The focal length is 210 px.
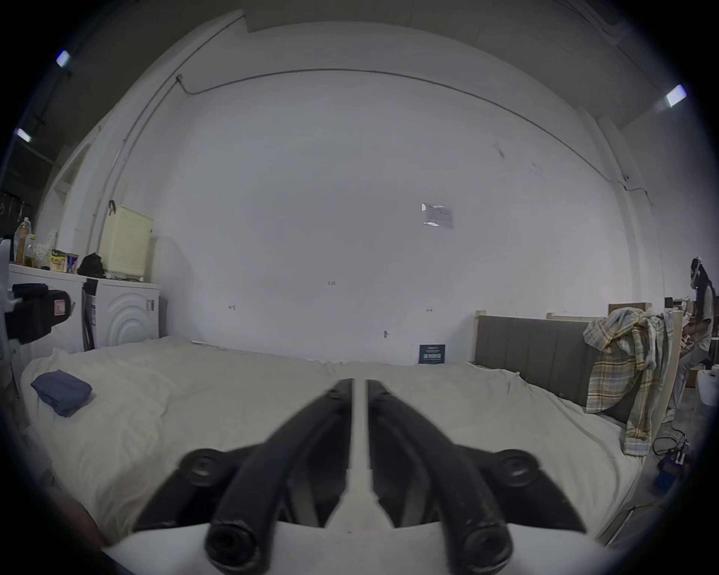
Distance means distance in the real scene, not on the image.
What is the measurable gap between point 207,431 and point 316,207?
4.157 ft

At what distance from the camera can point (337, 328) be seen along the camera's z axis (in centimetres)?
123.0

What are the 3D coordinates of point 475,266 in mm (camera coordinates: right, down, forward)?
(786, -147, 1309)

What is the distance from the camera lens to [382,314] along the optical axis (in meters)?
1.25

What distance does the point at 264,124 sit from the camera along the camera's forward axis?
4.318 ft

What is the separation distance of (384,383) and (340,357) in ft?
1.45

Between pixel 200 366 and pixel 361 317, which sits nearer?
pixel 200 366

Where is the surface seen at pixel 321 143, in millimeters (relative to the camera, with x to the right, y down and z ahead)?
(-281, -1057, 1318)

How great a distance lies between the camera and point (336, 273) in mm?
1256

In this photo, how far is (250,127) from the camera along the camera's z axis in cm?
130.7

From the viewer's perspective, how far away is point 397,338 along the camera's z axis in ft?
4.08

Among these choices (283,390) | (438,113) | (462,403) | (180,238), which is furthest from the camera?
(438,113)

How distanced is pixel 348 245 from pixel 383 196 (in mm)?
410

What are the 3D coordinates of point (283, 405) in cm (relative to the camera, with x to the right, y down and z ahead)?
(-23.3, 36.2, 56.6)

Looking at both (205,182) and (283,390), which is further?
(205,182)

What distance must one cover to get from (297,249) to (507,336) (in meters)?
1.27

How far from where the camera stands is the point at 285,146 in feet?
4.28

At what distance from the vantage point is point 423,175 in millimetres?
1336

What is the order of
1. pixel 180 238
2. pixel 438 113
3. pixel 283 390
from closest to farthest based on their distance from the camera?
pixel 283 390, pixel 180 238, pixel 438 113

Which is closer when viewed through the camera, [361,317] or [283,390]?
[283,390]

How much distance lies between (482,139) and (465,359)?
186.9 cm

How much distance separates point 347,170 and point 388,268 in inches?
28.71

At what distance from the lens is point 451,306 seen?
4.187 feet
